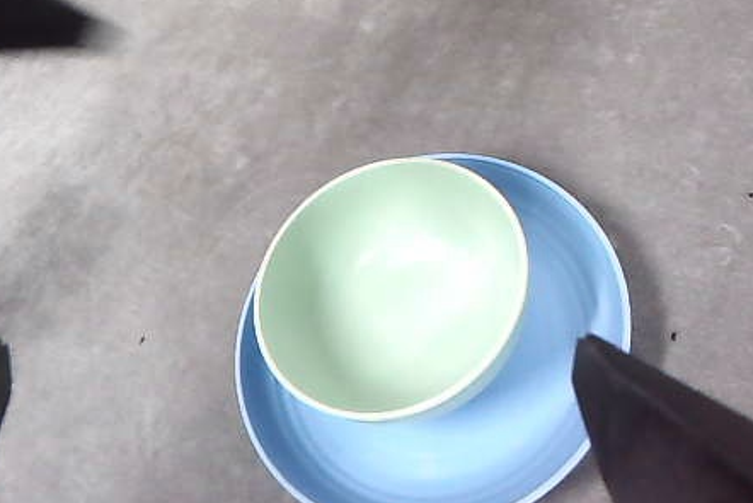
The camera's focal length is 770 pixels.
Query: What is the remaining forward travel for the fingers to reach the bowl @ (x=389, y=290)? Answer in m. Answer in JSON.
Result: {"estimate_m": 0.263}
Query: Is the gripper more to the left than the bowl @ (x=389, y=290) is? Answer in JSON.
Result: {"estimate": true}
